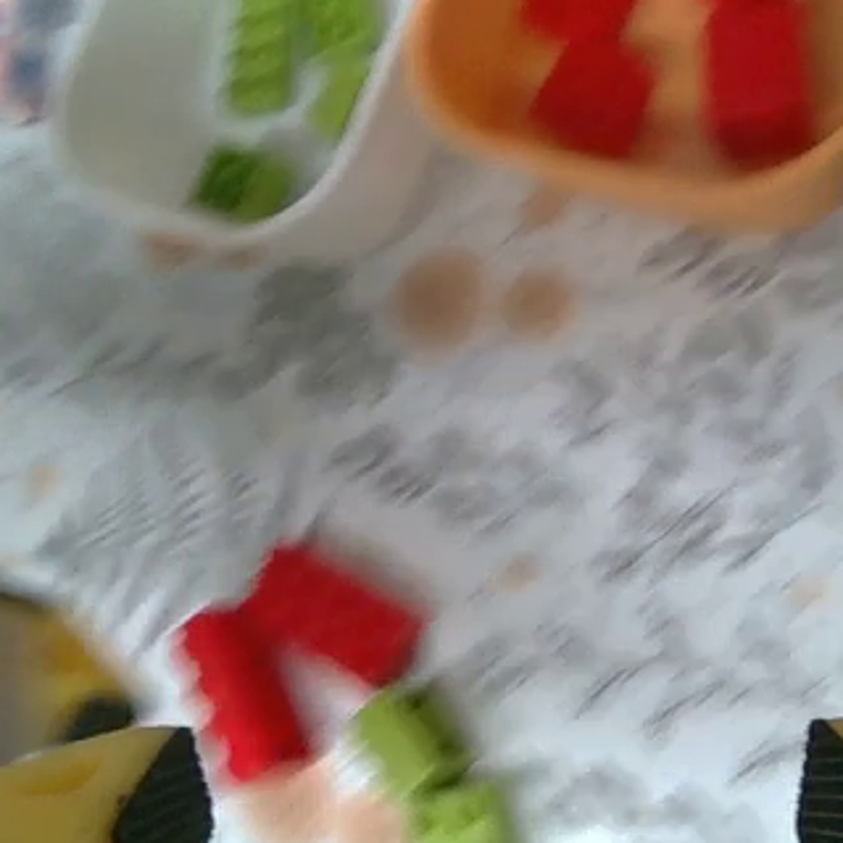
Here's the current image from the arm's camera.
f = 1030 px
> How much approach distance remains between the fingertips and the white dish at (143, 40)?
~40.4 cm.
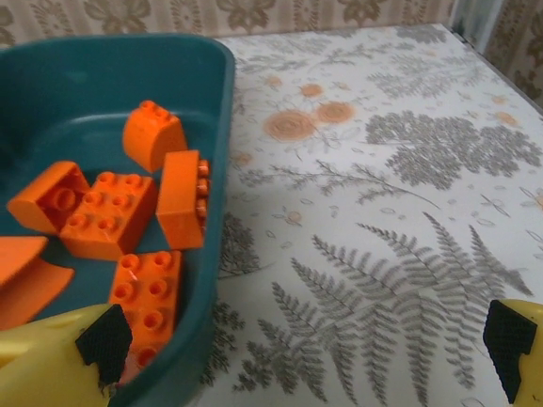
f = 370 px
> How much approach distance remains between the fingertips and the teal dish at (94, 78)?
~20.6 cm.
